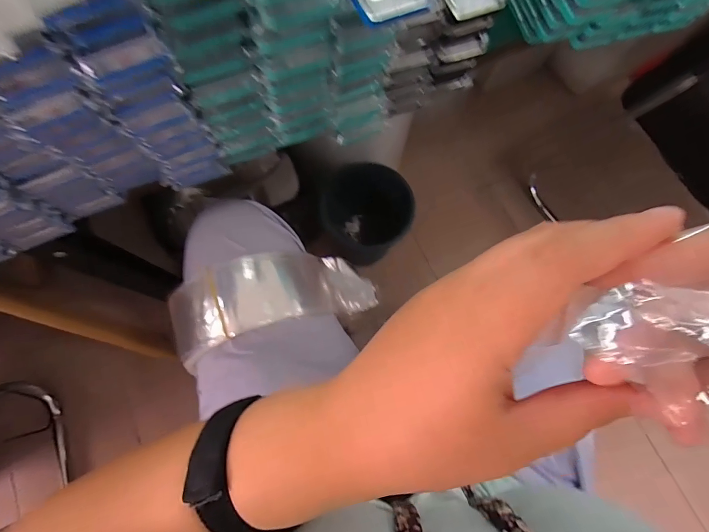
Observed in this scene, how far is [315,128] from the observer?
14.93 inches

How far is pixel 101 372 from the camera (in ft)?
3.27

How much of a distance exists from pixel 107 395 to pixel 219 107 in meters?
1.01

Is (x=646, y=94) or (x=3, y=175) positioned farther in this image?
(x=646, y=94)

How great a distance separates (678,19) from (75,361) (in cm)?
136.7

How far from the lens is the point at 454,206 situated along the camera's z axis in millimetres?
1056

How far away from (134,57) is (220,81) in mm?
64

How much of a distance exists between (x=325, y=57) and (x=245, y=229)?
252 millimetres

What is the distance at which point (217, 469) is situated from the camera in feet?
0.53

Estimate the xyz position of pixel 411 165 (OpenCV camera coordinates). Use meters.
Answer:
(0.165, -0.293, 1.059)

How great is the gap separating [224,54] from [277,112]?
0.218ft

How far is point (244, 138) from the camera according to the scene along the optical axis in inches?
14.25

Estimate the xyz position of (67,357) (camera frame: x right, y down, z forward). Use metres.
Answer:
(-0.748, 0.238, 0.946)

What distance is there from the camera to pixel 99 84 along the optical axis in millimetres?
251

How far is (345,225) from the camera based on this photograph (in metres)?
1.05

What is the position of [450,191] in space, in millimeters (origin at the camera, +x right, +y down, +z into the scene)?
(281, -217, 1058)

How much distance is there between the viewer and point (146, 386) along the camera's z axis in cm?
105.0

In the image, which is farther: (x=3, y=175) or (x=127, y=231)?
(x=127, y=231)

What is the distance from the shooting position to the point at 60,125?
0.949 feet

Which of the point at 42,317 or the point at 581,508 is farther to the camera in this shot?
the point at 42,317

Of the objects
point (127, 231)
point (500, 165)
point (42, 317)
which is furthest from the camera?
point (500, 165)

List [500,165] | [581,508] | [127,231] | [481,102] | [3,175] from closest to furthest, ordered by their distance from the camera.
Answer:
[581,508]
[3,175]
[127,231]
[500,165]
[481,102]

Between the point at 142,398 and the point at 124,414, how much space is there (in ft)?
0.18
